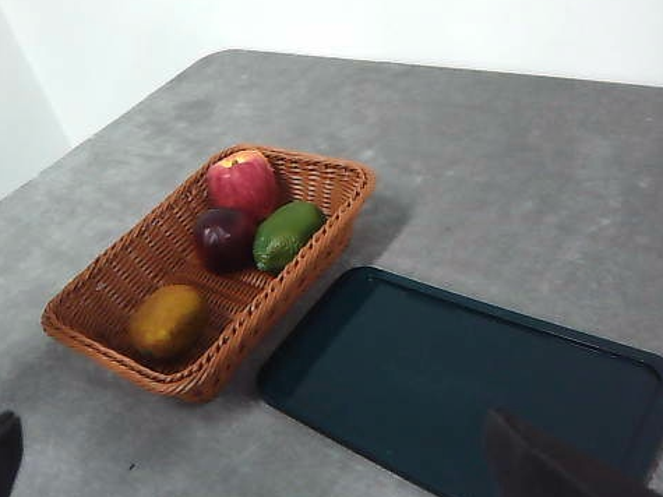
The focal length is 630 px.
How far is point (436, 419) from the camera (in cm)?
44.4
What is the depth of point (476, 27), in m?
0.761
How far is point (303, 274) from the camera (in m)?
0.535
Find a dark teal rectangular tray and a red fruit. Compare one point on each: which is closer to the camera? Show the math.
Dark teal rectangular tray: pixel (395, 367), depth ~ 48.6 cm
Red fruit: pixel (224, 231), depth ~ 57.1 cm
Depths: 48.6 < 57.1
Closer: dark teal rectangular tray
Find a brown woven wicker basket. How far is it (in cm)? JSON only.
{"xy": [152, 256], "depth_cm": 62.0}
